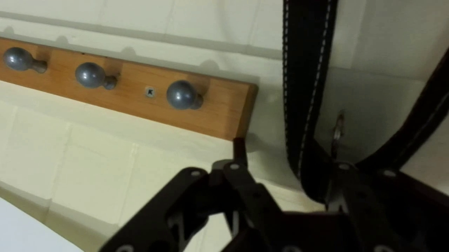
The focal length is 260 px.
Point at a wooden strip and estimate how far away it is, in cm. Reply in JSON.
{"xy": [220, 120], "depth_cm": 18.5}
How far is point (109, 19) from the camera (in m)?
0.27
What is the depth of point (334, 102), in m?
0.18
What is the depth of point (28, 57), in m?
0.22
